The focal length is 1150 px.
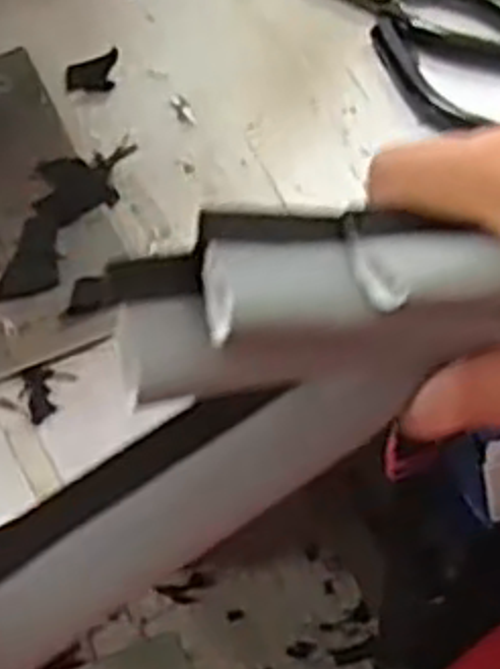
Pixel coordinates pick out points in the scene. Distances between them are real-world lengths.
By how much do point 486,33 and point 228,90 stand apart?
111 millimetres

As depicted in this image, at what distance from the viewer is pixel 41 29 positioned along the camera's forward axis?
467 millimetres

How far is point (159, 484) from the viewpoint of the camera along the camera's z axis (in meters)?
0.30

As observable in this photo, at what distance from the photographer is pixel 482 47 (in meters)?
0.46

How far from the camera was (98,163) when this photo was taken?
1.413ft

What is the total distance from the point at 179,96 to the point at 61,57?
0.173 ft

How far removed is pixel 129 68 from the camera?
0.46m

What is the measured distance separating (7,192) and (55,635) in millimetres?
192

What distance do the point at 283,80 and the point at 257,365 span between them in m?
0.22

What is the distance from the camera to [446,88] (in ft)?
1.48

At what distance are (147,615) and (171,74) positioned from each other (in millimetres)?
693

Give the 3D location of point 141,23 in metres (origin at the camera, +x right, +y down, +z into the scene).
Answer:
(-0.045, -0.130, 0.470)

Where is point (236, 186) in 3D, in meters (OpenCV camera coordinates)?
(-0.005, -0.055, 0.426)

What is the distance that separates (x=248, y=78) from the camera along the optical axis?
454 mm

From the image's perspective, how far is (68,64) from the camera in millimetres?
457

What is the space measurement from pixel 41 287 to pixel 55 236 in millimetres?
21

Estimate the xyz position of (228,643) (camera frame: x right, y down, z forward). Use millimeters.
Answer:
(-19, 267, 1026)

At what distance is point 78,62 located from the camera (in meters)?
0.46
